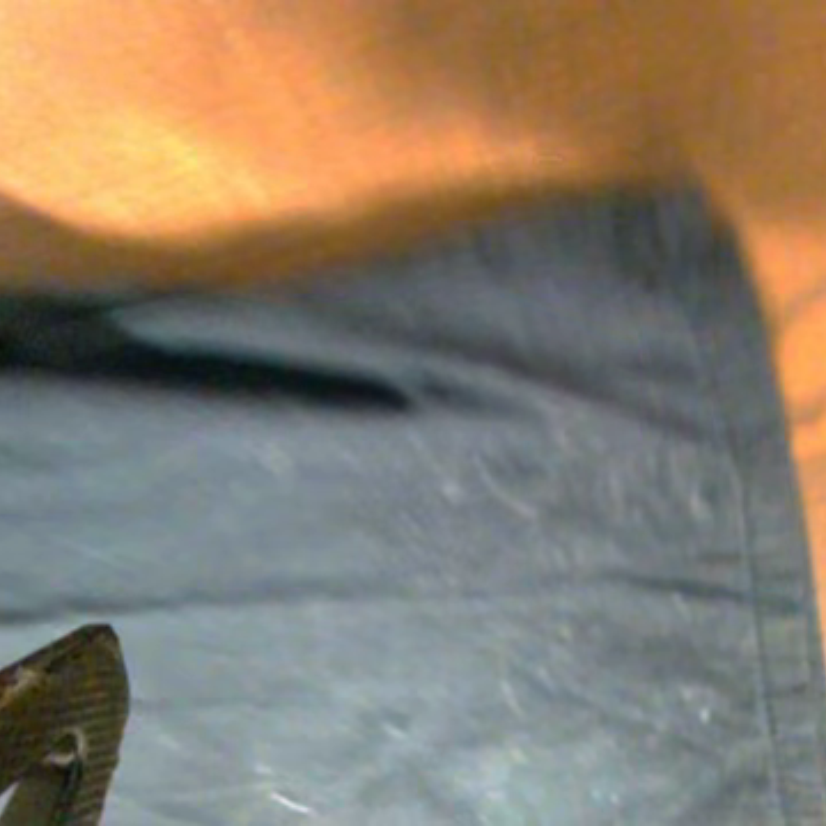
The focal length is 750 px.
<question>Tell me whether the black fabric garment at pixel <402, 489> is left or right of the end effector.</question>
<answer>Left</answer>
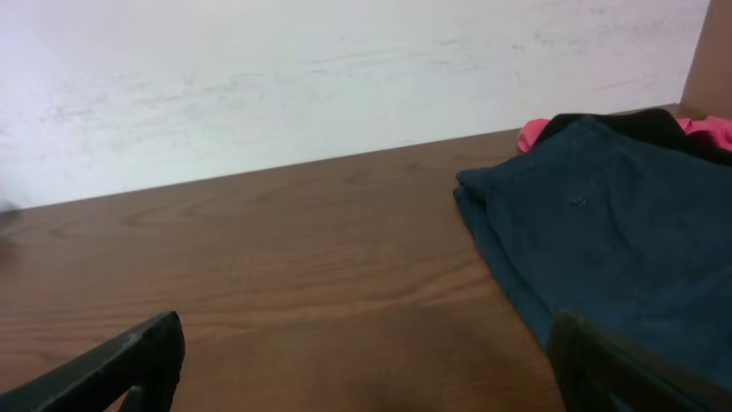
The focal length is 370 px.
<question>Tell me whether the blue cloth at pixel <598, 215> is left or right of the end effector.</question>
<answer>Right</answer>
